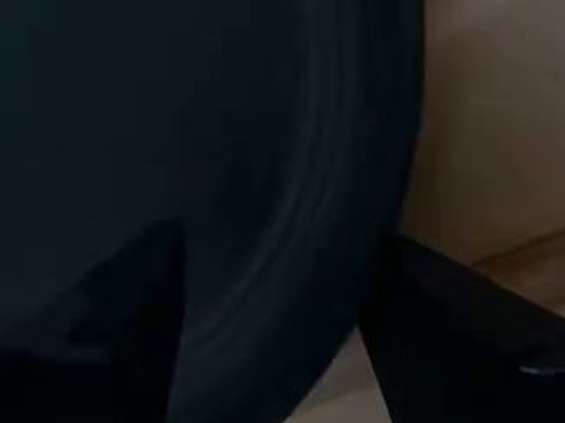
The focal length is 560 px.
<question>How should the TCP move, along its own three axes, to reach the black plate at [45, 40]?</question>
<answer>left by 52 mm, then up by 35 mm, then forward by 34 mm</answer>
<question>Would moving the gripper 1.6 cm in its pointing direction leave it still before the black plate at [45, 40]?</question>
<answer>yes</answer>
